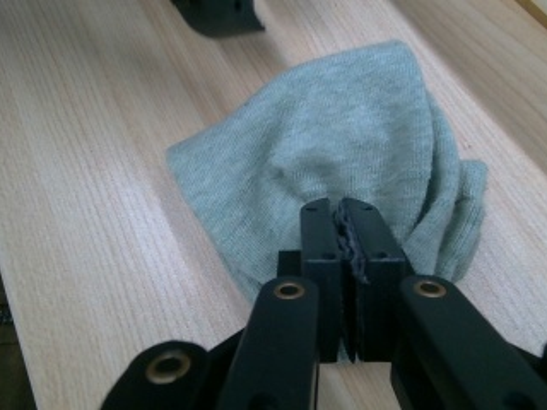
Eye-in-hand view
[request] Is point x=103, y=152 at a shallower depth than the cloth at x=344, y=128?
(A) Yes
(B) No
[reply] B
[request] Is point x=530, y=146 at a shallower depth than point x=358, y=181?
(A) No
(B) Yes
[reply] A
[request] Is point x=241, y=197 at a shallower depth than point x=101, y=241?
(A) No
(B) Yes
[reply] B
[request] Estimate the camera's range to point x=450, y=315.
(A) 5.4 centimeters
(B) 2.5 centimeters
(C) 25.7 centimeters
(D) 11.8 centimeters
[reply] A
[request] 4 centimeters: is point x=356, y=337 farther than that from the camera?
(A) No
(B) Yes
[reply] B
